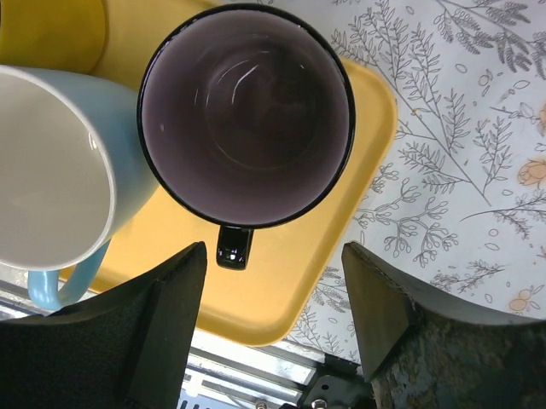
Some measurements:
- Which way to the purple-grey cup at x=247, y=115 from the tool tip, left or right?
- Left.
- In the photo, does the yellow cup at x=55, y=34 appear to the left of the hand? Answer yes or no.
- Yes.
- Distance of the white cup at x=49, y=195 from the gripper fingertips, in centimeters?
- 11.4 cm.
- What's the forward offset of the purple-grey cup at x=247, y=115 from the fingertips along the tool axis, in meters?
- 0.090 m.
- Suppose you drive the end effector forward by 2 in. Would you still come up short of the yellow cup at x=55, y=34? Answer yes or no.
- Yes.
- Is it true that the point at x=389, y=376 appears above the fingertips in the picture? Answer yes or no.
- No.
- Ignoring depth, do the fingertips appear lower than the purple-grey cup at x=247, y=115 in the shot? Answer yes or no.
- Yes.
